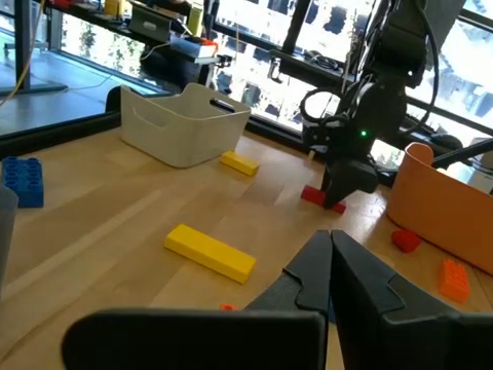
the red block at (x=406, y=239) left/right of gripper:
right
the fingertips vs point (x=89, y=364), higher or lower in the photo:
higher
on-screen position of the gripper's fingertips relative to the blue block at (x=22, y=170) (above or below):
below
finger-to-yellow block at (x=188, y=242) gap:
10.4 inches
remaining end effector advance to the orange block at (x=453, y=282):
11.0 inches
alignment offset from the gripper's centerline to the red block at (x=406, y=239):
right by 6.3 inches, then down by 7.7 inches
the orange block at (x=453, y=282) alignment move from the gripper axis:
right by 7.9 inches, then down by 8.5 inches
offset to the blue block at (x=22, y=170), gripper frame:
left by 11.5 inches, then down by 1.7 inches, then forward by 8.9 inches
